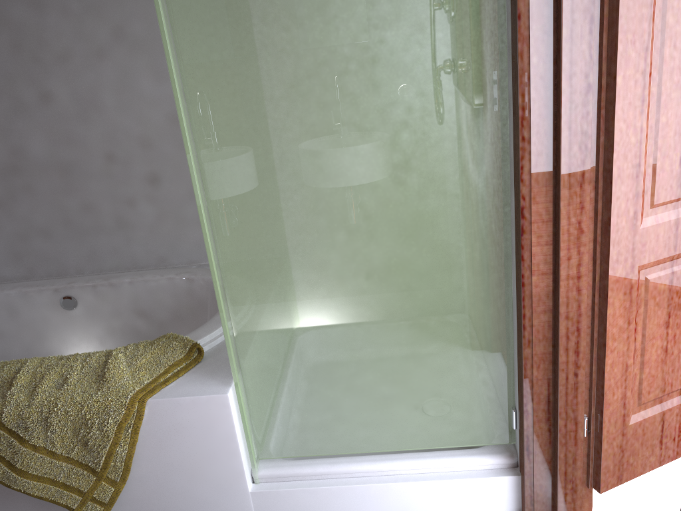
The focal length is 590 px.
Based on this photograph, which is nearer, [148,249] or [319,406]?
[319,406]

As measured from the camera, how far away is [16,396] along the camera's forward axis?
1613 millimetres

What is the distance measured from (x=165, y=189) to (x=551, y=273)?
1.68 m

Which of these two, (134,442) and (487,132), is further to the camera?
(134,442)

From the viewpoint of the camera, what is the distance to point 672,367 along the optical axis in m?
1.47

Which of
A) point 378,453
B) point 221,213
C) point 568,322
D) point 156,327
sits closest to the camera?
point 568,322

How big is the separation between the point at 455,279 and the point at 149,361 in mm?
898

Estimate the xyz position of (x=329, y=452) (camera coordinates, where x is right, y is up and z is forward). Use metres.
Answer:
(-0.03, -0.56, 1.68)

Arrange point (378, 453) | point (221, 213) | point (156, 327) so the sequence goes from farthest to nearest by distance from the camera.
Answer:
1. point (156, 327)
2. point (378, 453)
3. point (221, 213)

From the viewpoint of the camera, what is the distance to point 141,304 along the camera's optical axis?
7.98 feet

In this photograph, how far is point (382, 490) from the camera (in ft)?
5.40

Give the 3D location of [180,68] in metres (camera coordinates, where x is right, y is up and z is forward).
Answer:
(-0.36, 0.42, 1.34)

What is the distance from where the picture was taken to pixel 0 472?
5.29 ft

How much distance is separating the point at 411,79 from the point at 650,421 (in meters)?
1.04

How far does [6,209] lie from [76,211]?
0.30m

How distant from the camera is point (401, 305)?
151 cm

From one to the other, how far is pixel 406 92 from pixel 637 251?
0.62 metres

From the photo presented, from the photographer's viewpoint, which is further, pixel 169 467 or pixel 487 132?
pixel 169 467

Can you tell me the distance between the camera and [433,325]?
1527 millimetres

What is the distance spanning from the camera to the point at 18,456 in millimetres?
1603

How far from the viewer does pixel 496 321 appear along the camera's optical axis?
4.96 feet

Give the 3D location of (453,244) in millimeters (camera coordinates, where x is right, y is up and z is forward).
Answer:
(278, 27, 1447)

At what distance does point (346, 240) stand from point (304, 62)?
428 mm
